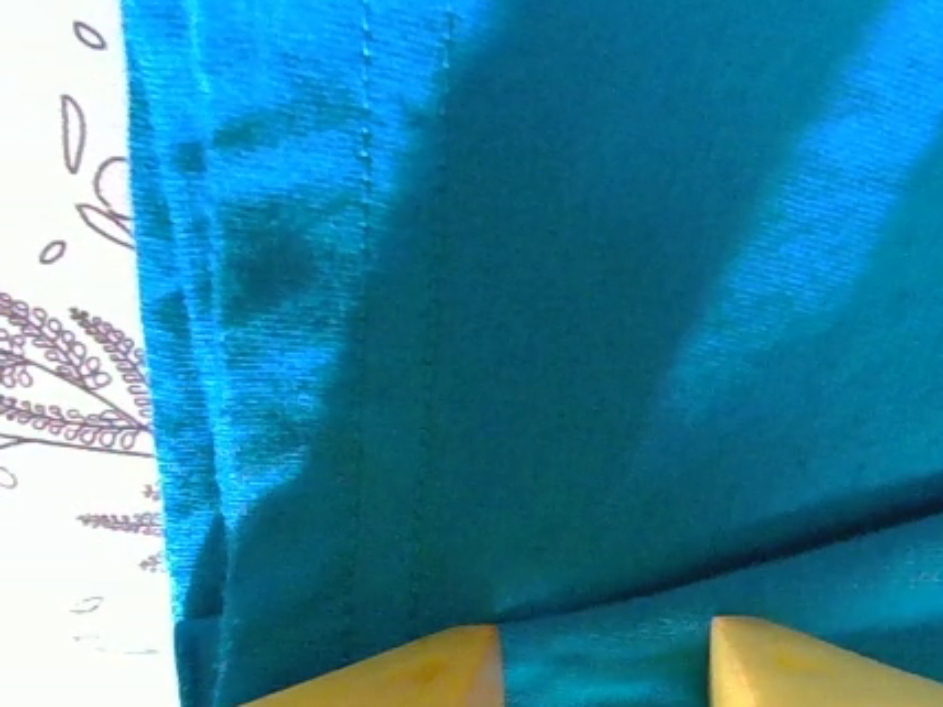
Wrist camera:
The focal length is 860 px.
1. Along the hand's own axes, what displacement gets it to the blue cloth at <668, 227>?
Right: 0.6 centimeters, up: 4.6 centimeters, forward: 1.2 centimeters
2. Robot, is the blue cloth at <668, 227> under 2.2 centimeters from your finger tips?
Nope
